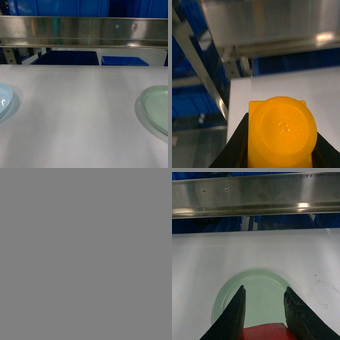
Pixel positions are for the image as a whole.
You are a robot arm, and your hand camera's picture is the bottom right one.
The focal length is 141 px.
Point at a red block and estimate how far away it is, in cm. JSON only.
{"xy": [266, 332], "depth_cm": 8.2}
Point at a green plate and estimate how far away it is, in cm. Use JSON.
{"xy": [258, 295], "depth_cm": 32.9}
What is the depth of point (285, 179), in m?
0.309
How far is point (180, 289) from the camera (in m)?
0.359
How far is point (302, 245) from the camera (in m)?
0.416
